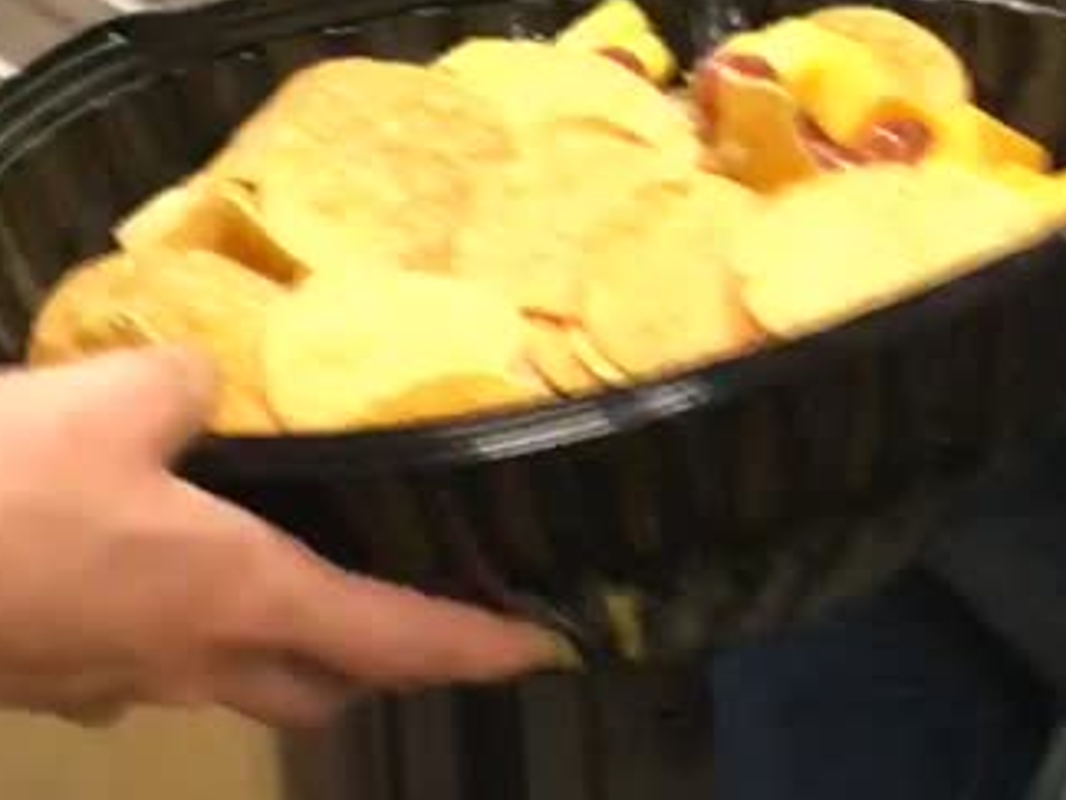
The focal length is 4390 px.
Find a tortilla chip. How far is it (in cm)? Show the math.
Location: (366, 162)
Edge pixels: (212, 176), (511, 146)
Size in the image = sqrt((511 - 212)^2 + (176 - 146)^2) = 301 px
Physical size ≈ 7.1 cm
Distance from the camera = focal length * physical size / size in the image = 4390 * 7.1 / 301 = 103.6 cm
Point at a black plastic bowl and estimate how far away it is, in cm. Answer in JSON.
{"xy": [685, 446], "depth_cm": 92.1}
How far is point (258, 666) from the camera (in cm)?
97.0
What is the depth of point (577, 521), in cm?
93.5
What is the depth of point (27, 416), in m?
0.947
